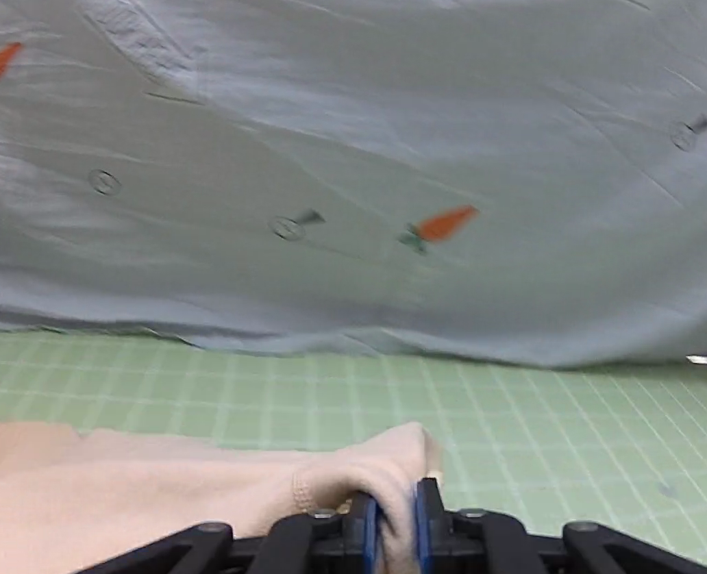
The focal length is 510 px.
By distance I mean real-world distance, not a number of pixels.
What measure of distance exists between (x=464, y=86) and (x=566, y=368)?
337 mm

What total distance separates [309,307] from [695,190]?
1.419 feet

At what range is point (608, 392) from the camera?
0.512 m

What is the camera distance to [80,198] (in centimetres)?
47.3

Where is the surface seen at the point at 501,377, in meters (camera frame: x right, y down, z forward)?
(0.155, 0.093, 0.515)

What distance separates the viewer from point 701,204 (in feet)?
1.500

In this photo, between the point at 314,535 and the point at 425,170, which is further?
the point at 425,170

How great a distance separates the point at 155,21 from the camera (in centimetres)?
37.7

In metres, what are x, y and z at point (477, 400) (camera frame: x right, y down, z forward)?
(0.119, 0.108, 0.472)

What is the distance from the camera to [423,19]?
15.04 inches

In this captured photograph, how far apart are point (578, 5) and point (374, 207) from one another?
26.7 cm

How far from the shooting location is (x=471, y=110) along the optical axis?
422 mm

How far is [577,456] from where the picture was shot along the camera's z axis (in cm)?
40.2

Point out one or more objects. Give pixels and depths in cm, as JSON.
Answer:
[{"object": "mat", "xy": [596, 438], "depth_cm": 42.7}, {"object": "grey carrot-print sheet", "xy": [390, 129], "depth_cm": 42.7}]

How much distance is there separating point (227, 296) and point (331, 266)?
0.118 meters

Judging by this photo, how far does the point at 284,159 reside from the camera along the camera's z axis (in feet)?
1.430

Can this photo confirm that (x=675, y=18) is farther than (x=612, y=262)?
No

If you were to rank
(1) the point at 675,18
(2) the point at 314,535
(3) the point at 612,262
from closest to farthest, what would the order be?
(2) the point at 314,535 → (1) the point at 675,18 → (3) the point at 612,262
